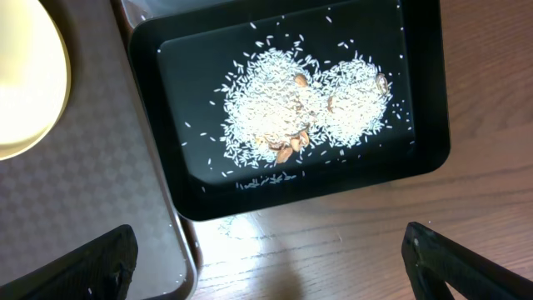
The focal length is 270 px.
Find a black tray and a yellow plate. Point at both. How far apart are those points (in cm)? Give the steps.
Black tray: at (202, 37), depth ≈ 26.6 cm
Yellow plate: at (34, 55), depth ≈ 26.0 cm
Gap in the image plane ≈ 16.4 cm
Depth gap = 26.6 − 26.0 = 0.6 cm
Total distance = √(gap in the image plane² + depth gap²) = √(16.4² + 0.6²) = 16.4 cm
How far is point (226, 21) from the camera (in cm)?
25.5
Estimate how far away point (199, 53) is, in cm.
26.9
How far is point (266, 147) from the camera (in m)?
0.287
